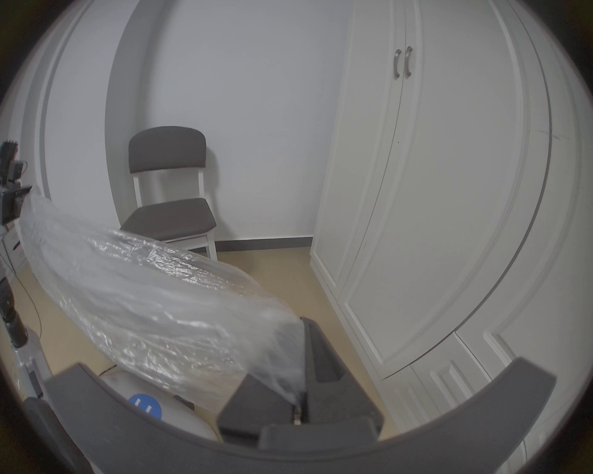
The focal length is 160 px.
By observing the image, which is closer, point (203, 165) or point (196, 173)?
point (203, 165)

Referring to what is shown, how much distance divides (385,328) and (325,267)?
1.463 feet

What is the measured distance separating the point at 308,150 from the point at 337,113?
12.02 inches

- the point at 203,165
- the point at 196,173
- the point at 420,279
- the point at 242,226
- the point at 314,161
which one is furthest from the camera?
the point at 242,226

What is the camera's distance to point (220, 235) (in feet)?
3.37

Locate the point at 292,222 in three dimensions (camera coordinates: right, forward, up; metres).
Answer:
(-0.028, 1.139, 0.108)

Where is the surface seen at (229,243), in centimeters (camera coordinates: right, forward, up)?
(-46.5, 107.2, -4.6)

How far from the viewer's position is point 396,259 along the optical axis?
1.357 feet

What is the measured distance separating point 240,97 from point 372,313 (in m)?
1.17

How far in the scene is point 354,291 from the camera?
1.996 feet

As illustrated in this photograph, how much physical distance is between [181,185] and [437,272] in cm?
117.8

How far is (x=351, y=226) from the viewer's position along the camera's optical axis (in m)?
0.62

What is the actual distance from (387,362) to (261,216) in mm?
1010

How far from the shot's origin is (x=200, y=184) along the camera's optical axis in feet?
2.41

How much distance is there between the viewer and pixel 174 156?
1.911ft

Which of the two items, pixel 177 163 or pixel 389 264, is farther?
pixel 177 163

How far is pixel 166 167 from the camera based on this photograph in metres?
0.58

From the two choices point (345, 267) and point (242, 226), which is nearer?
point (345, 267)

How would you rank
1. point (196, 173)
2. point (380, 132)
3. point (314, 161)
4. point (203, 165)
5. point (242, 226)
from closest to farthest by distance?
point (380, 132)
point (203, 165)
point (196, 173)
point (314, 161)
point (242, 226)

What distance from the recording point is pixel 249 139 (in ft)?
2.55

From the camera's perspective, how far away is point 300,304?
0.80 m

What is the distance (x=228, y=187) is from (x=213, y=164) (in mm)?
160

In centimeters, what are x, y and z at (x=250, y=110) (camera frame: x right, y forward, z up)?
(-24.2, 69.7, 67.5)
